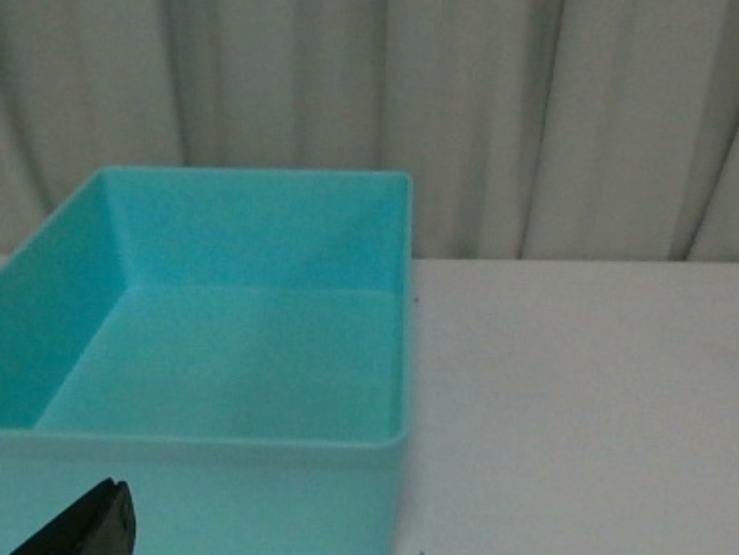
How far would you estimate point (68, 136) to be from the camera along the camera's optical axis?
2.069 ft

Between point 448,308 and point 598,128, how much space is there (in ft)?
0.601

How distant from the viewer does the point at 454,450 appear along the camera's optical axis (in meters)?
0.495

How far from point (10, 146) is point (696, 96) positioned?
0.530 metres

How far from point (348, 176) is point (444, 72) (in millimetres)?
106

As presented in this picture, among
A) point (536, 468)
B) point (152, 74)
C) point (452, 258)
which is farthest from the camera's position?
point (452, 258)

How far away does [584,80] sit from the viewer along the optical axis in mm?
602

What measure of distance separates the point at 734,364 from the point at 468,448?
0.769 feet

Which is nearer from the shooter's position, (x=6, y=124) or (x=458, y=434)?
(x=458, y=434)

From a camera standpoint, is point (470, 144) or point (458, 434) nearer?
point (458, 434)

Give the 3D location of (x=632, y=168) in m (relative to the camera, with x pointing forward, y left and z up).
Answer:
(0.637, -0.208, 0.086)

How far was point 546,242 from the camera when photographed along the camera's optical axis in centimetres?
67.0

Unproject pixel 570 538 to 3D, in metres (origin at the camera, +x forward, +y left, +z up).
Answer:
(0.431, -0.110, -0.143)

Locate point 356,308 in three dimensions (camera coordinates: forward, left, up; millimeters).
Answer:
(632, 10, -25)

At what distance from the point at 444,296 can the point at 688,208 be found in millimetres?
215

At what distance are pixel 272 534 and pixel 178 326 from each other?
27.9 centimetres

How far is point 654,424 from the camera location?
0.523 m

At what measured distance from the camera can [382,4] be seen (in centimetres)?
58.5

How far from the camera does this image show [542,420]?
0.525 meters

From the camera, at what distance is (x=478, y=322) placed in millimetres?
640

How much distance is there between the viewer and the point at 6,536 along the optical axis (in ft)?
1.209

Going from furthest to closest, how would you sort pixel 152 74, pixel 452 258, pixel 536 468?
pixel 452 258, pixel 152 74, pixel 536 468

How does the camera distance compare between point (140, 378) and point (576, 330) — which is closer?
point (140, 378)
